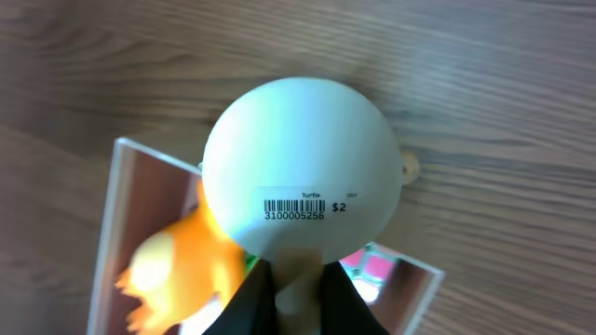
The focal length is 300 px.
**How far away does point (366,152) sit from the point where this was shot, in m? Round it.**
0.08

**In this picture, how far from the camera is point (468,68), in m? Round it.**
0.20

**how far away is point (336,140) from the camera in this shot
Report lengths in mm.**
75

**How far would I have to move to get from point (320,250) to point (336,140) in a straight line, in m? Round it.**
0.03

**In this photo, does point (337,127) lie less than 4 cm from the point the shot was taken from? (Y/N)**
N.

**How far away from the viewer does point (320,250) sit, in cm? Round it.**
8

